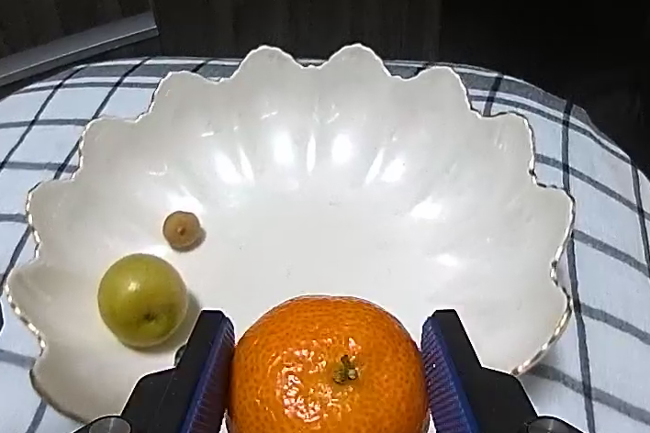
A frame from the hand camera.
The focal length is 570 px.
To reach the green fruit at pixel (142, 295), which way would the white scalloped bowl at pixel (341, 175) need to slide across the image, right or left?
[1] left [2] right
[1] left

With an aperture of 1.1 inches, is the gripper too narrow for the green fruit at pixel (142, 295)?
[1] Yes [2] No
[1] Yes

Up or down: where is the white scalloped bowl at pixel (341, 175) in the image relative to the green fruit at pixel (142, 295)?
[1] up [2] down
[1] up

